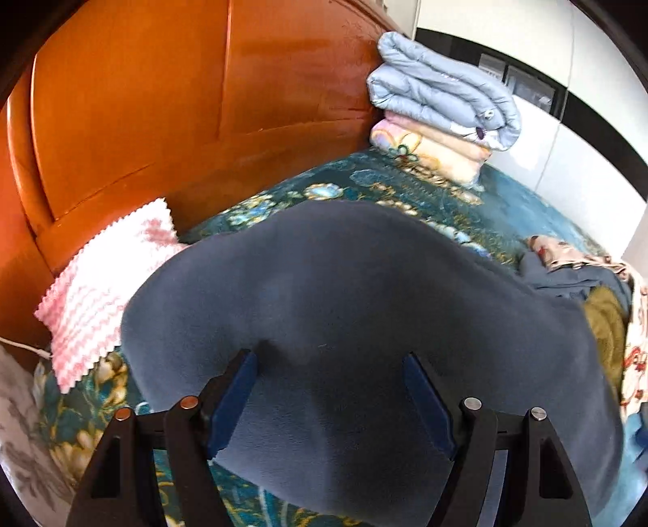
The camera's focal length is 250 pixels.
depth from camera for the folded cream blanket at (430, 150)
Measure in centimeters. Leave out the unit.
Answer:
65.8
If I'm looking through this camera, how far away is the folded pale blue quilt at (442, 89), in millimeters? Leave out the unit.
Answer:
471
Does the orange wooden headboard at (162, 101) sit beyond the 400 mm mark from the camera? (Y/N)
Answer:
N.
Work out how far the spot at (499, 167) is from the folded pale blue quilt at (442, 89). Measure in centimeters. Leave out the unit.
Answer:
112.8
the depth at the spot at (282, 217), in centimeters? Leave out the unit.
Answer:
17.8
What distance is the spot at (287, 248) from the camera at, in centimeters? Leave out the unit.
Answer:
15.8
